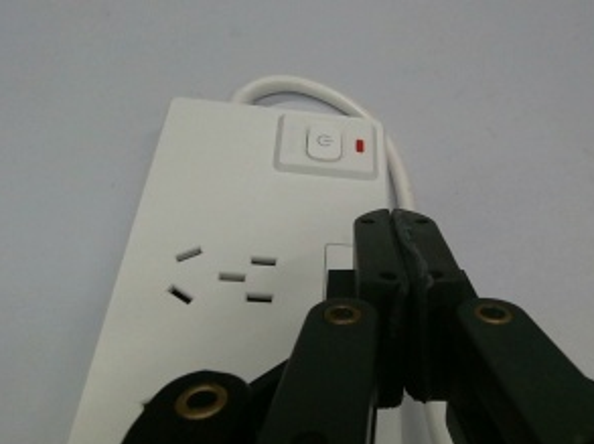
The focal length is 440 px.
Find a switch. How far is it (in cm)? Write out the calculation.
Location: (323, 134)
Opposite edges: (307, 141), (341, 141)
Size in the image = 341 - 307 = 34 px
Real size ≈ 1.3 cm
Depth = focal length · real size / size in the image = 440 · 1.3 / 34 = 16.8 cm
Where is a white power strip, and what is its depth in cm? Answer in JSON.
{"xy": [266, 175], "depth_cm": 15.8}
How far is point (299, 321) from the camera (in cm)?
13.2
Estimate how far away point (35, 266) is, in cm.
15.3
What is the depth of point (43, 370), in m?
0.137
